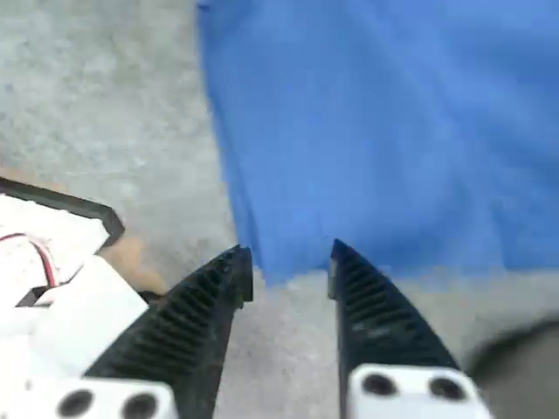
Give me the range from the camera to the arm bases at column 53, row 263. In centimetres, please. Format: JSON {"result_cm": 18.0}
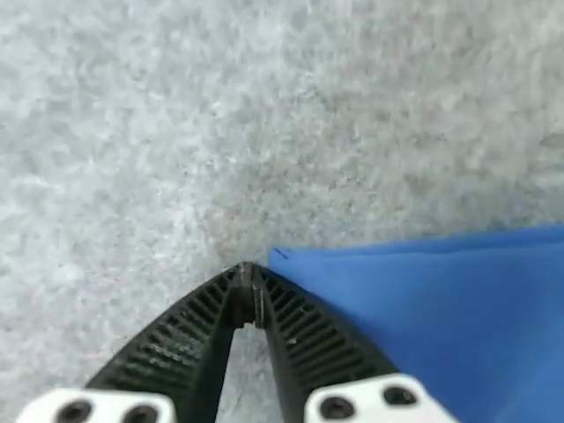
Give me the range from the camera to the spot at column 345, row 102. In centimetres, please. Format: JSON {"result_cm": 10.8}
